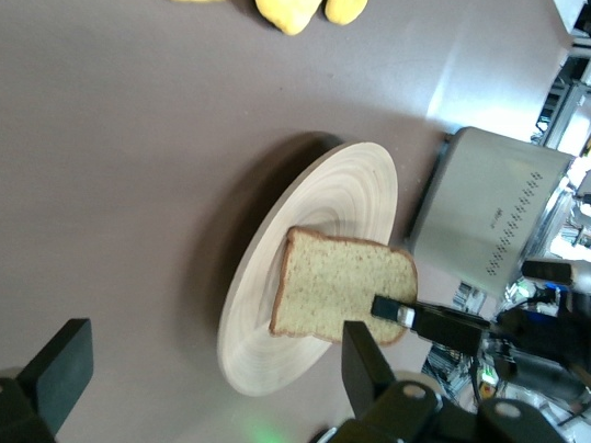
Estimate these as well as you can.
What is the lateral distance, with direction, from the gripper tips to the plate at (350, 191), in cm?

Right: 12.9cm

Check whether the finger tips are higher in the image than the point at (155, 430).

Yes

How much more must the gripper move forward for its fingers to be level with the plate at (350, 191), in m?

About 0.314m

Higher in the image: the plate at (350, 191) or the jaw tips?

The plate at (350, 191)

